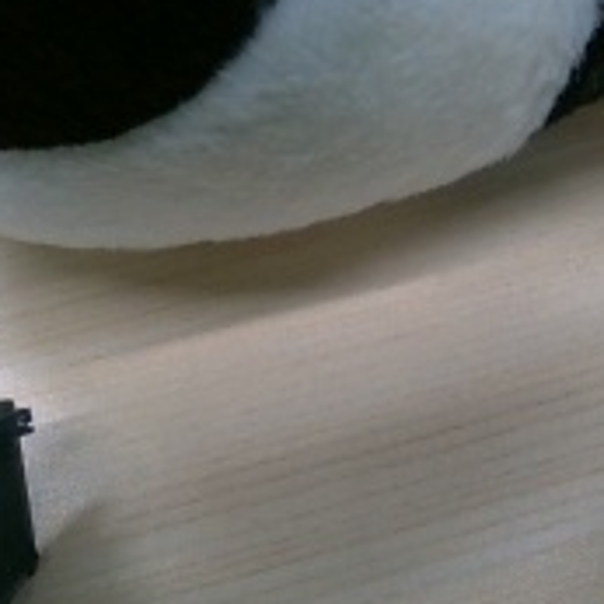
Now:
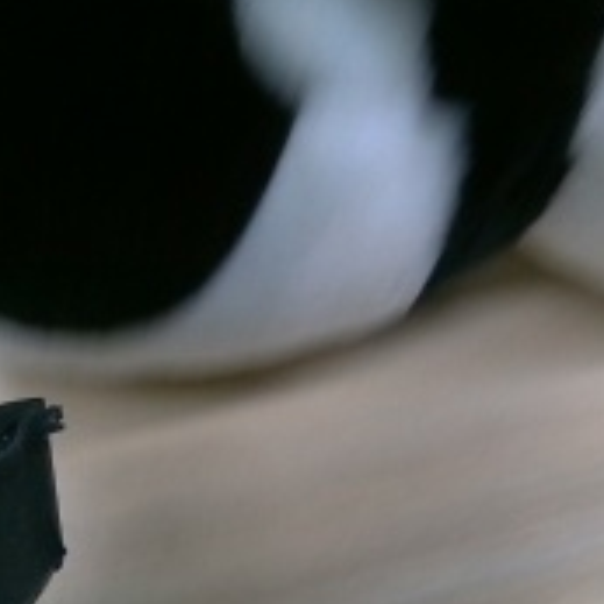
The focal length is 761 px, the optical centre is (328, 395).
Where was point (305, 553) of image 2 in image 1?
[388, 497]
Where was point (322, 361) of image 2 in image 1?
[398, 257]
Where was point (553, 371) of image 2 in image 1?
out of view
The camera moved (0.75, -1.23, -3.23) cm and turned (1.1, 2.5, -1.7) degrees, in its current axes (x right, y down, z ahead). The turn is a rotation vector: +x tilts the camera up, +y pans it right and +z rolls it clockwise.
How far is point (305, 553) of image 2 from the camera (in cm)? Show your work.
Same point in image 1: (388, 497)
Lens distortion: small
Without the rotation = (388, 497) rotated by (-1.1, -2.5, 1.7) degrees = (352, 513)
Shift in x = 352 - 305 = 47 px
Pixels from centre = 352 - 328 = 24 px
Depth = (focal length × move right - pixels from centre × move ahead) / shift = (761 × 0.75 - 24 × (-3.23)) / 47 = (570.75 - (-77.52)) / 47 = 648.27 / 47 = 13.8 cm
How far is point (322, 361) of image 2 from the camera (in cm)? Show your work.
Same point in image 1: (398, 257)
Lens distortion: small
Without the rotation = (398, 257) rotated by (-1.1, -2.5, 1.7) degrees = (368, 274)
Shift in y = 274 - 361 = -87 px
Pixels from centre = 274 - 395 = -121 px
Depth = (focal length × move down - pixels from centre × move ahead) / shift = (761 × (-1.23) - (-121) × (-3.23)) / (-87) = (-936.03 - 390.83) / (-87) = -1326.86 / (-87) = 15.3 cm
